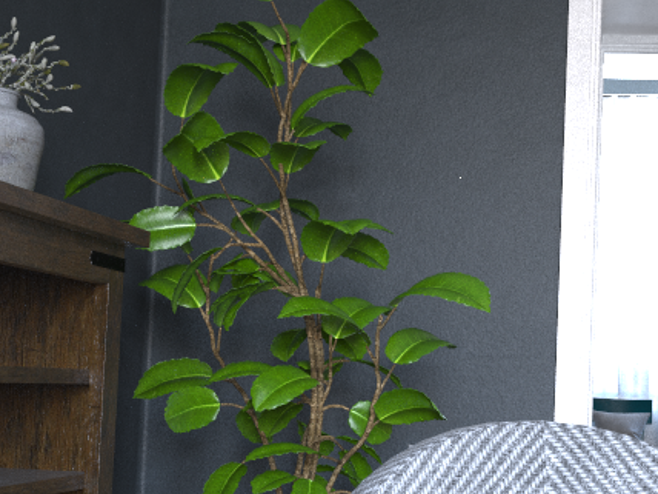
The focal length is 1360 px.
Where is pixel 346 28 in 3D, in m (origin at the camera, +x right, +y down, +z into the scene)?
(0.05, -0.53, 3.33)

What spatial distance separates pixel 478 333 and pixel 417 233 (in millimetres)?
384

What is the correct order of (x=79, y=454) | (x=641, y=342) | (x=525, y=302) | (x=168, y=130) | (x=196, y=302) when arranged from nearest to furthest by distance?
(x=79, y=454) < (x=196, y=302) < (x=525, y=302) < (x=168, y=130) < (x=641, y=342)

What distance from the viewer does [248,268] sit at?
348cm

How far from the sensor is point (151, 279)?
376 cm

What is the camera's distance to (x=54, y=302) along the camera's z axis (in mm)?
3185

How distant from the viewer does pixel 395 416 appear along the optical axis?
326 cm

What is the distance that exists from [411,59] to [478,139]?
0.35 metres

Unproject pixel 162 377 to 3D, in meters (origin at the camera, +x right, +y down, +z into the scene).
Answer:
(-0.44, 0.35, 3.63)

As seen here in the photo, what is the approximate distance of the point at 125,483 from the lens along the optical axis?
4.43 m

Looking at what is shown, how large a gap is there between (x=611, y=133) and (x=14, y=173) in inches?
258

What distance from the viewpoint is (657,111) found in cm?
882

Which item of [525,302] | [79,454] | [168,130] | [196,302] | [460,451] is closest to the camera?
[460,451]

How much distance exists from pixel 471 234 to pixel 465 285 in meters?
1.31

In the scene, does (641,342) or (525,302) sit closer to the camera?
(525,302)

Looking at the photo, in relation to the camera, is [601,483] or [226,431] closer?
[601,483]

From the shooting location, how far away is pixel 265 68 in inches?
137

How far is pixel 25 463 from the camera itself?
10.4 ft

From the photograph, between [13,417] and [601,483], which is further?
[13,417]

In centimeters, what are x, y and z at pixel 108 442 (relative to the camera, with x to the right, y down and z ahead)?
(-49, 44, 311)

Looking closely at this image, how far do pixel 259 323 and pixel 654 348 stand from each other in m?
4.76

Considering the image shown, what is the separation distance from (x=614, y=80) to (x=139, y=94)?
5.31 m

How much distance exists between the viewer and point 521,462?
1260 millimetres
